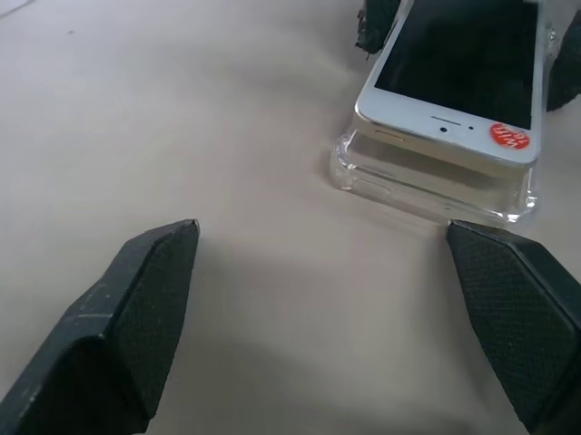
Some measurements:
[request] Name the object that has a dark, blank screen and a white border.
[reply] a smartphone
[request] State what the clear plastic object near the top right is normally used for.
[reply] holding or displaying something
[request] How far apart are pixel [146, 410] and the slim white smartphone located at [458, 76] in real space, point to point?
[reply] Just about 125mm.
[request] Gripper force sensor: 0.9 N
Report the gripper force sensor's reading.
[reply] 0.9 N
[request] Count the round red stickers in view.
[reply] one
